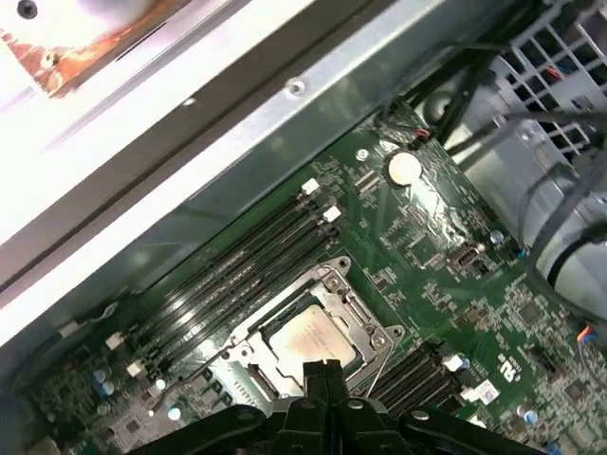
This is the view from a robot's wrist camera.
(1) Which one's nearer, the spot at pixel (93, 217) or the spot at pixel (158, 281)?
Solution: spot at pixel (93, 217)
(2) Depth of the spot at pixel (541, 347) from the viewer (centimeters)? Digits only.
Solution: 23.9
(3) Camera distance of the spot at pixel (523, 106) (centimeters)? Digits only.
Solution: 24.7
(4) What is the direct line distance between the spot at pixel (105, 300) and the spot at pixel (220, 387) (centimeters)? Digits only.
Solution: 8.7
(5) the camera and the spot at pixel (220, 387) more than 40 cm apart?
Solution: no
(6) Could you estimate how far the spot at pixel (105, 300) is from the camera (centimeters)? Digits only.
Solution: 20.9
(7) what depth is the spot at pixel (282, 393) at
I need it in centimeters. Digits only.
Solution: 23.0
